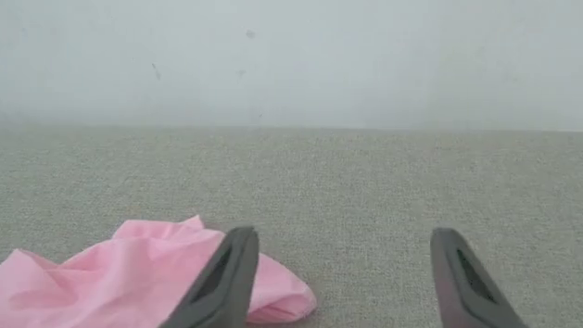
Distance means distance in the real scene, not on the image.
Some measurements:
The spot at (124, 260) lies at a distance from the spot at (270, 107) of about 39.2 centimeters.
A straight line from the spot at (509, 34) to the spot at (541, 242) would be 29.3 centimeters long.
Between the spot at (270, 107) and the spot at (541, 242), the one that comes first in depth is the spot at (541, 242).
The straight-line distance between the spot at (280, 270) and the spot at (370, 282) is 6.4 centimeters.
Measured from the camera, the spot at (280, 270) is 25.1 centimeters away.
The spot at (509, 34) is farther from the camera than the spot at (370, 282) by 22.3 centimeters.
The picture puts the spot at (124, 260) at a depth of 23.9 centimeters.
